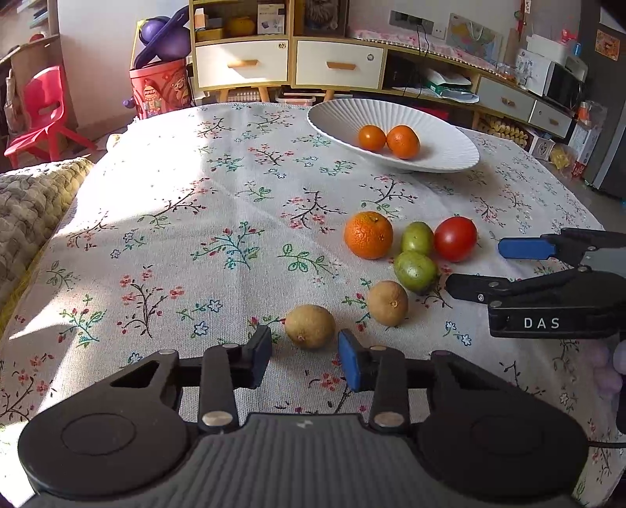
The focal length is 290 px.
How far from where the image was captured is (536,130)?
1.23 m

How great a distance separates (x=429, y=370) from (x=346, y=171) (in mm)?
243

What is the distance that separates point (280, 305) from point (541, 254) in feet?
0.69

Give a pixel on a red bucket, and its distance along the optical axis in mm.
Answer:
(160, 92), 899 mm

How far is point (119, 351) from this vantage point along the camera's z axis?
143 millimetres

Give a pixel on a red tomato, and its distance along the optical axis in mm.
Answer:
(455, 238), 197 mm

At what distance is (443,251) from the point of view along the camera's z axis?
20.6cm

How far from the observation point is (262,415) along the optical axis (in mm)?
61

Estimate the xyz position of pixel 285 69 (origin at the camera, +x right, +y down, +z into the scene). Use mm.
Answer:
(-77, -772, 945)

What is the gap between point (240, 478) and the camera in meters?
0.04

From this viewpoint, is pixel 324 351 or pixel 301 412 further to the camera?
pixel 324 351

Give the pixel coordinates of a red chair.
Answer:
(39, 113)

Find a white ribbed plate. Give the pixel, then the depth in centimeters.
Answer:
(450, 151), 30.3 centimeters

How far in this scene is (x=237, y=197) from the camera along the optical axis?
0.25m

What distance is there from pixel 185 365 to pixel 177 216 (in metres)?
0.17

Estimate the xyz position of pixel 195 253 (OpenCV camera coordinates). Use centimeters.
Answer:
(-7.9, -1.0, 20.1)

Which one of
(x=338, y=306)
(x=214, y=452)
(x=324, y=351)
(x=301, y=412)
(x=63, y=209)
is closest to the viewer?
(x=214, y=452)

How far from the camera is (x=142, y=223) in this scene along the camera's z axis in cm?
21.9

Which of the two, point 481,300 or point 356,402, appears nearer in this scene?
point 356,402

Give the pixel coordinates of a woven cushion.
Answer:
(31, 199)

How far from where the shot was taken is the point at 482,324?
0.573ft

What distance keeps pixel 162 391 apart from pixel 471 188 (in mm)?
358
